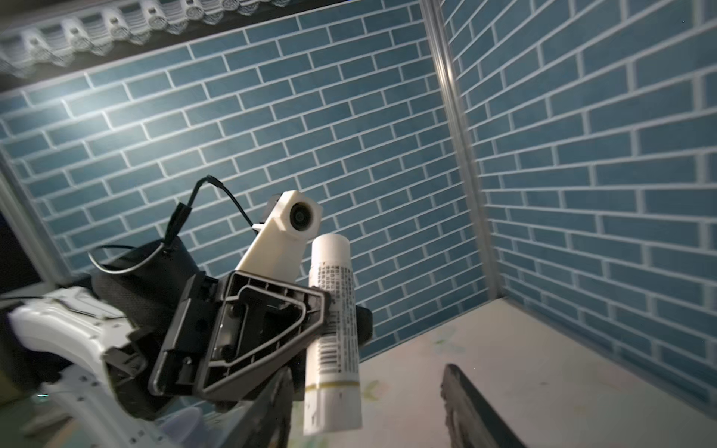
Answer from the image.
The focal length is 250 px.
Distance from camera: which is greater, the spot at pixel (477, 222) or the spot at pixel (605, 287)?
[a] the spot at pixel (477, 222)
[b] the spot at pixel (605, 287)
[a] the spot at pixel (477, 222)
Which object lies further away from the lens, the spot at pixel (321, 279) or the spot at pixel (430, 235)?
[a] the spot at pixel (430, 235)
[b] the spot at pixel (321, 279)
[a] the spot at pixel (430, 235)
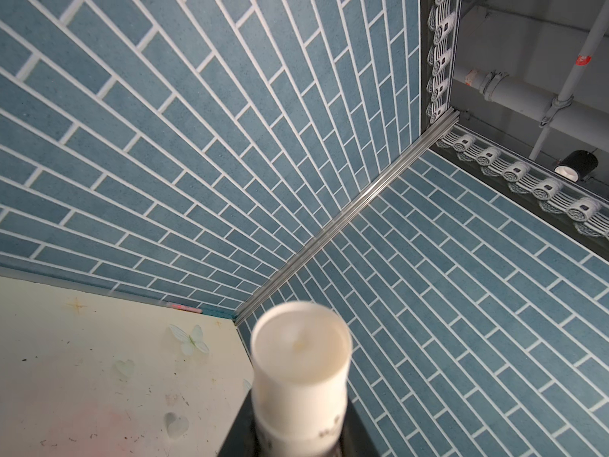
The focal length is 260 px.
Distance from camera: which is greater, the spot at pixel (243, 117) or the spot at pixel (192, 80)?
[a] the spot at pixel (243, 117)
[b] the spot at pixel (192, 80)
[a] the spot at pixel (243, 117)
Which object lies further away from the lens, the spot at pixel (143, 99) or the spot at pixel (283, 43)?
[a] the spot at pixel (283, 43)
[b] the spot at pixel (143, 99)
[a] the spot at pixel (283, 43)
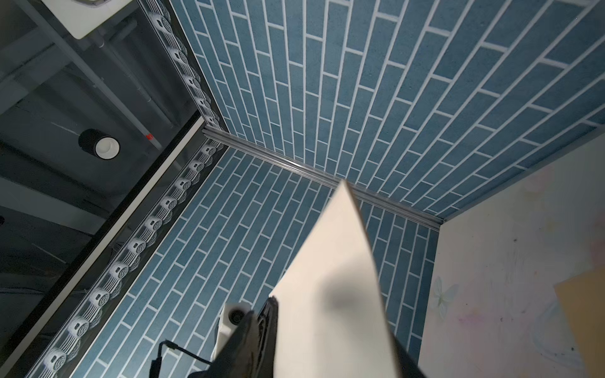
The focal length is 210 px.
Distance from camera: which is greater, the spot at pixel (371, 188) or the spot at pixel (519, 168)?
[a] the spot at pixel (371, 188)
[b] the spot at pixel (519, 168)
[a] the spot at pixel (371, 188)
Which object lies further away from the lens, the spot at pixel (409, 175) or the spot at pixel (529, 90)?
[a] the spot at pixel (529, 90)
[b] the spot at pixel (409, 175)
[b] the spot at pixel (409, 175)
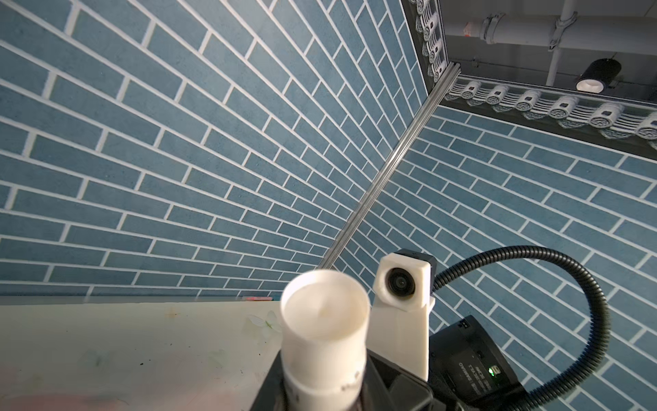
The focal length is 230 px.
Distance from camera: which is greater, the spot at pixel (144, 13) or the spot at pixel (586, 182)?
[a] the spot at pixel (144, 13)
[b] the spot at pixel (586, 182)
[b] the spot at pixel (586, 182)
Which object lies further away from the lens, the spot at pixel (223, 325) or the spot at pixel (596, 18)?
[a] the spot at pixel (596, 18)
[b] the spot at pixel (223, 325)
[a] the spot at pixel (596, 18)
